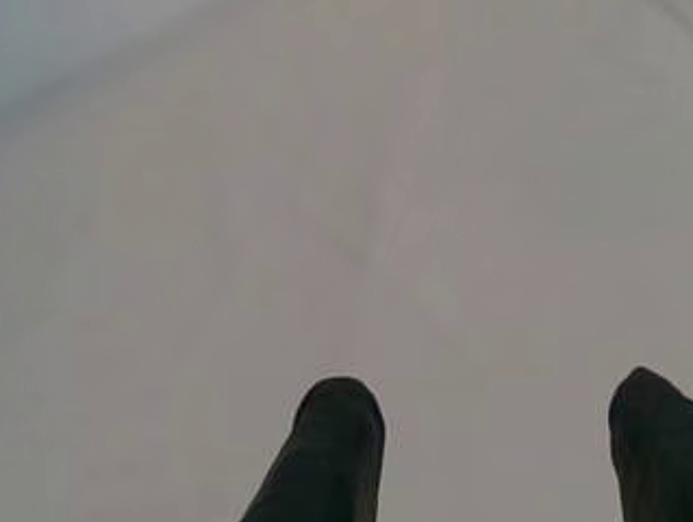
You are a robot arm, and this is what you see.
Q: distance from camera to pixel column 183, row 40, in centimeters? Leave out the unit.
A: 80.9
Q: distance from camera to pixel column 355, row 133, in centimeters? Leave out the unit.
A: 65.7
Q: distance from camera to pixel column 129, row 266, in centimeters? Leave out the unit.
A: 60.4
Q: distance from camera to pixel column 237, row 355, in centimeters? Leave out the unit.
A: 52.8
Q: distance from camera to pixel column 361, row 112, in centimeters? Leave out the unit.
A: 67.7
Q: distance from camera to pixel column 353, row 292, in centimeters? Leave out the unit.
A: 54.3
